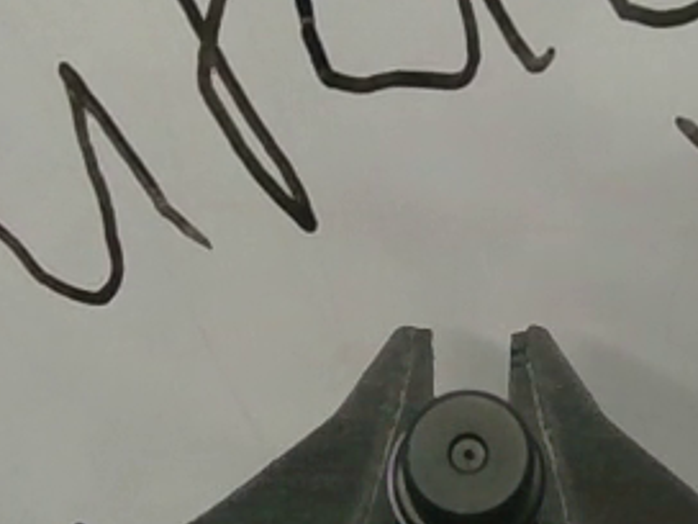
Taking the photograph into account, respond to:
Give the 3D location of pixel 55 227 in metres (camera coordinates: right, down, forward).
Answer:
(-0.039, -0.005, 0.156)

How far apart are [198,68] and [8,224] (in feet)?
0.116

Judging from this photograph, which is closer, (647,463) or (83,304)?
(647,463)

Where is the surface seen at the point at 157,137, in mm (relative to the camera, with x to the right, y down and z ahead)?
(-24, -16, 148)

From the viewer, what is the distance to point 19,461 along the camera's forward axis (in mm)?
178

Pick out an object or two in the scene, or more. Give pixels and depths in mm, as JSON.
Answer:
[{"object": "black marker", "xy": [465, 463], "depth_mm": 98}]

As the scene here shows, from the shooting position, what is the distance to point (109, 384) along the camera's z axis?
0.557 feet

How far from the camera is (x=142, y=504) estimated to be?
18.2cm

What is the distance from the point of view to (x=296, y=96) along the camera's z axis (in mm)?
144

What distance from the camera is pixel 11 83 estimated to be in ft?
0.475

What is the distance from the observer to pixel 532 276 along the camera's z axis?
157 mm

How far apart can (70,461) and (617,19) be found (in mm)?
106

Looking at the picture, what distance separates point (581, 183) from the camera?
14.9 centimetres

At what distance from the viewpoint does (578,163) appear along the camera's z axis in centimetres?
14.7

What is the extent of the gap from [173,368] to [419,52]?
0.200 ft

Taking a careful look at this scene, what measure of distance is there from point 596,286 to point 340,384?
0.041 meters
